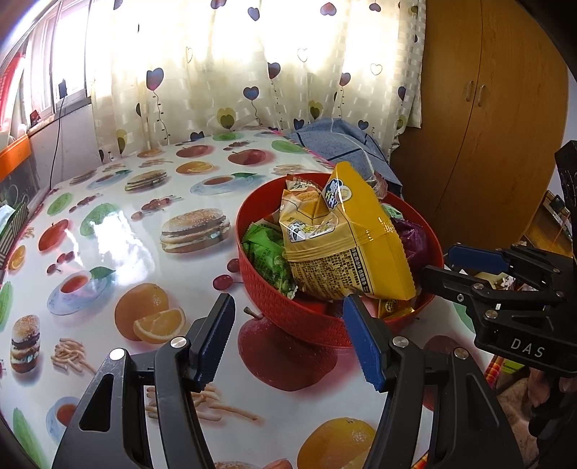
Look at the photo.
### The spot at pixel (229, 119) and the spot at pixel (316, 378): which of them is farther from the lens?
spot at pixel (229, 119)

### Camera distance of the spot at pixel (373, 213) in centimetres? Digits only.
13.2

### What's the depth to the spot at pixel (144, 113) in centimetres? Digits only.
44.1

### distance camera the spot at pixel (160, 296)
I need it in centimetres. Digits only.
19.2

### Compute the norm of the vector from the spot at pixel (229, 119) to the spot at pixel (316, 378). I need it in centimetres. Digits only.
69.7

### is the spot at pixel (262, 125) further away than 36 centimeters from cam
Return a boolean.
true

